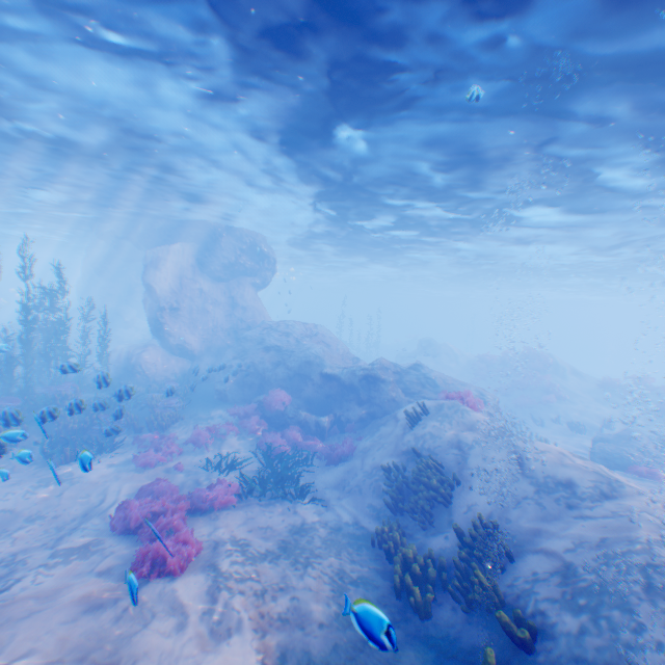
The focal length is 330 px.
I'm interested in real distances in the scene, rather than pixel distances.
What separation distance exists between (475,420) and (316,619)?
8313 mm

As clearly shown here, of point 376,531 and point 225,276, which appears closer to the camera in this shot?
point 376,531

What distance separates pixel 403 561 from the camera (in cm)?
716

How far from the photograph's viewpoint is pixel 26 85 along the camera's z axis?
10422mm

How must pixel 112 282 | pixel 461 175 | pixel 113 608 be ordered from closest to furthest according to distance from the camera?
pixel 113 608 < pixel 461 175 < pixel 112 282

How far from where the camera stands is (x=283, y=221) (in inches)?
952

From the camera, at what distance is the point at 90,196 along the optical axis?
21750 millimetres

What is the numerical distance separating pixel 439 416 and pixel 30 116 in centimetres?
1876

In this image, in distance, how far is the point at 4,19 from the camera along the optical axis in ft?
26.0

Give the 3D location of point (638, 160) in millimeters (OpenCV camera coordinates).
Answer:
(11022, -6194, 11977)

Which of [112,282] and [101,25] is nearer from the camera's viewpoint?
[101,25]

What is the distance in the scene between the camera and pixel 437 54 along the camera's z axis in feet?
26.1

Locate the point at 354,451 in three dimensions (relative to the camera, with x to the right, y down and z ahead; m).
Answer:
(0.96, 5.11, 14.29)

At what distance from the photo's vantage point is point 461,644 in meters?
5.43

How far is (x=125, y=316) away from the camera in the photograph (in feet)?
112

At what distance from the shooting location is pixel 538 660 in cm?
472

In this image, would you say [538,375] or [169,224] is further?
[538,375]

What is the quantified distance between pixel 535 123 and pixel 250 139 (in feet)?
31.9

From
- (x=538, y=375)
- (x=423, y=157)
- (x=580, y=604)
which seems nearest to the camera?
(x=580, y=604)

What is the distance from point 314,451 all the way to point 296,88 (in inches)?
508

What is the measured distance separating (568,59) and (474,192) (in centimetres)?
840

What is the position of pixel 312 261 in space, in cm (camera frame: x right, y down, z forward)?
(-255, -897, 4191)

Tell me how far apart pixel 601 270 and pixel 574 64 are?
107 feet
